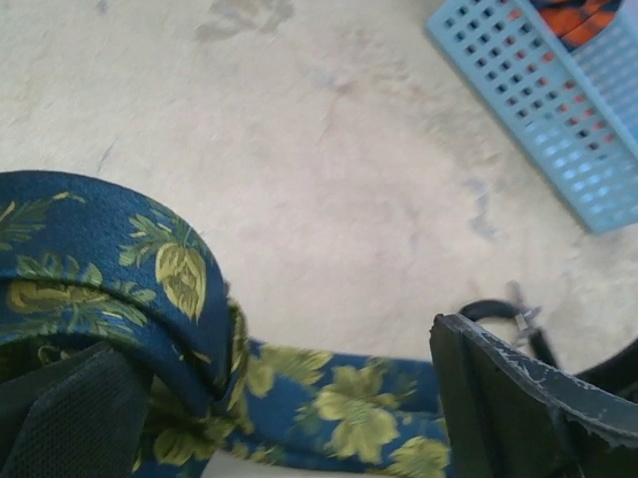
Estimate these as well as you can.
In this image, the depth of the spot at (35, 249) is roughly 4.7 inches.
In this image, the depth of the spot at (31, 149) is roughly 8.9 inches.
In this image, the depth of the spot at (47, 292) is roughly 4.6 inches.
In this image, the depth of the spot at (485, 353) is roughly 4.6 inches.
